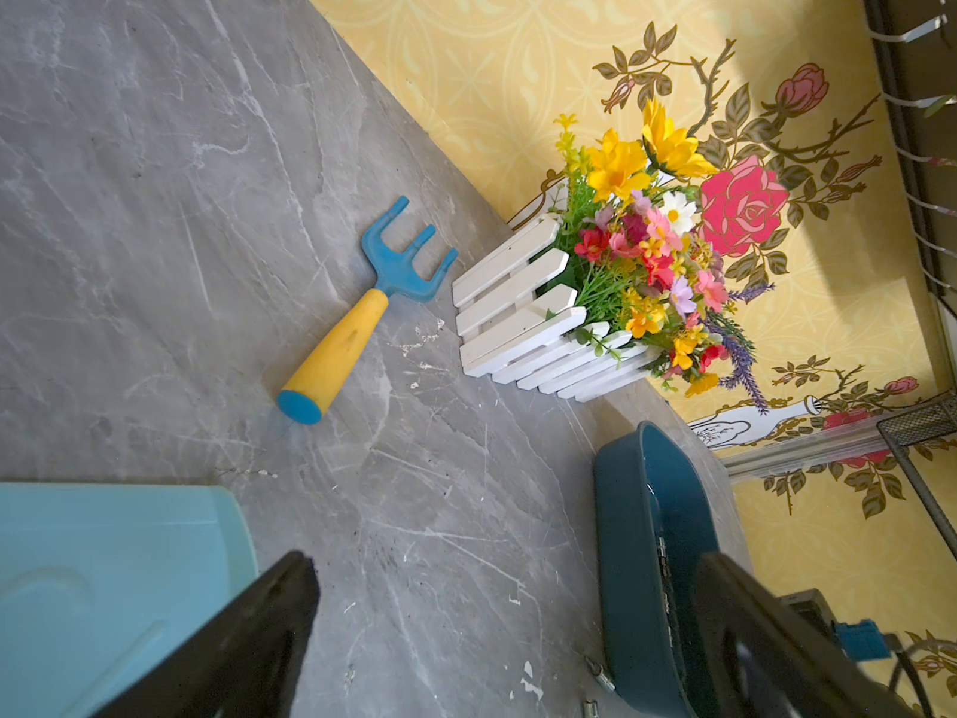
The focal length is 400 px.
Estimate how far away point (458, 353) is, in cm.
35.0
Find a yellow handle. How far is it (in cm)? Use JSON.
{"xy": [311, 390], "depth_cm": 21.3}
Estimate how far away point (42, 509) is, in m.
0.143
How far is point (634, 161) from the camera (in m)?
0.221
